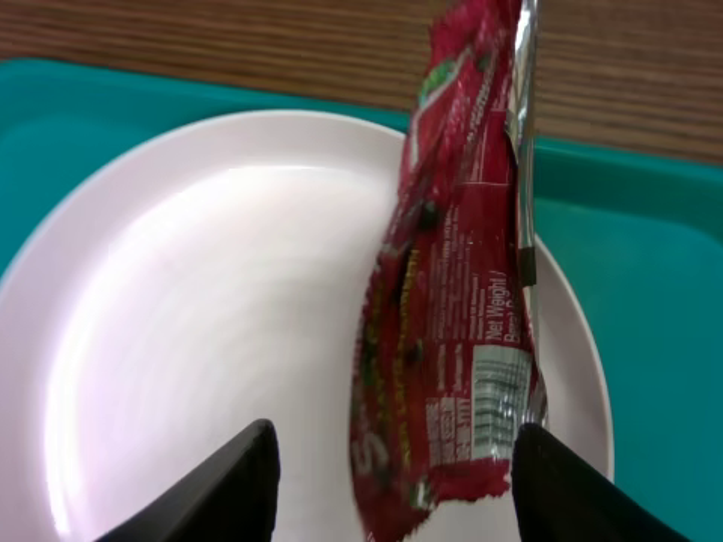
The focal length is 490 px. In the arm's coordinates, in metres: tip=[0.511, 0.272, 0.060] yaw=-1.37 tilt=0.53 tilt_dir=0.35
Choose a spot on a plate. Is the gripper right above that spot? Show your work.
Plate: at (164, 331)
Spot straight below the gripper: (401, 422)
Error right in the picture ≈ -0.080 m
Error up in the picture ≈ 0.020 m
Picture right, in the arm's axes = (cos(yaw), sin(yaw)) = (cos(-1.37), sin(-1.37)) = (0.199, -0.980)
Picture up, in the arm's axes = (-sin(yaw), cos(yaw)) = (0.980, 0.199)
Move = error right × picture right + error up × picture up = -0.080 × (0.199, -0.980) + 0.020 × (0.980, 0.199) = (0.004, 0.082) m
Target = tip + move = (0.511, 0.272) + (0.004, 0.082) = (0.515, 0.354) m
Distance to move = √(0.004² + 0.082²) = 0.082 m
Lined up (within 0.02 m)? 0.082 ≥ 0.02, so no
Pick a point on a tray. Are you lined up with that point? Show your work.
Tray: at (714, 283)
Spot straight below the gripper: (401, 422)
Error right in the picture ≈ 0.092 m
Error up in the picture ≈ 0.035 m
Picture right, in the arm's axes = (cos(yaw), sin(yaw)) = (cos(-1.37), sin(-1.37)) = (0.199, -0.980)
Picture up, in the arm's axes = (-sin(yaw), cos(yaw)) = (0.980, 0.199)
Move = error right × picture right + error up × picture up = 0.092 × (0.199, -0.980) + 0.035 × (0.980, 0.199) = (0.053, -0.083) m
Target = tip + move = (0.511, 0.272) + (0.053, -0.083) = (0.564, 0.189) m
Distance to move = √(0.053² + (-0.083)²) = 0.098 m
Lined up (within 0.02 m)? 0.098 ≥ 0.02, so no
